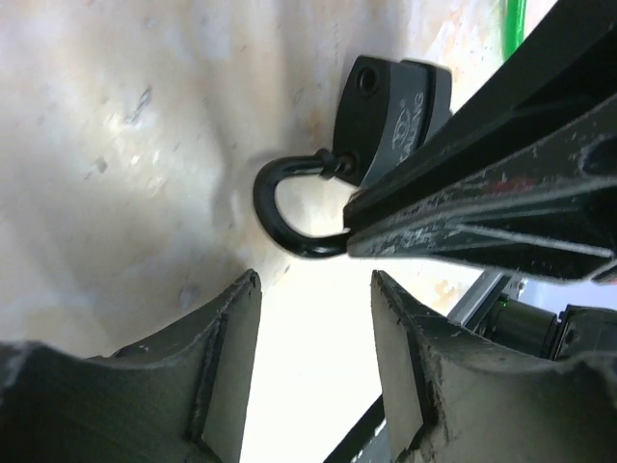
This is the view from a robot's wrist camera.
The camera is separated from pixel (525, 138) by 106mm.
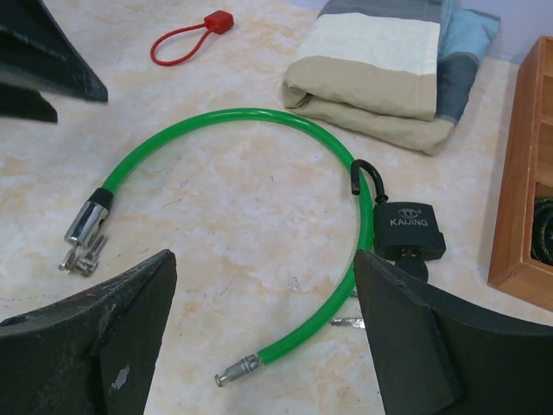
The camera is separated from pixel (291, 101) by 401mm.
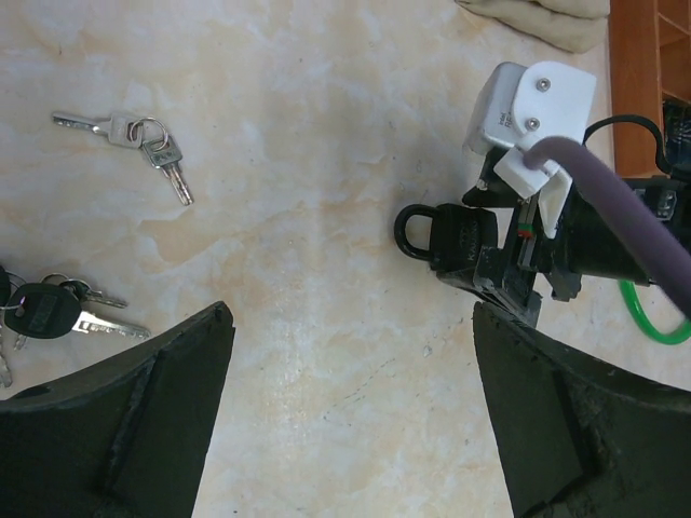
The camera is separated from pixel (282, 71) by 276mm.
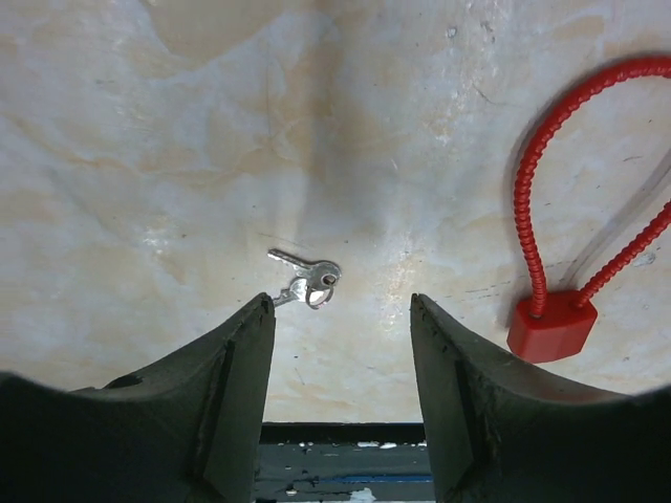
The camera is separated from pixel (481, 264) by 177mm.
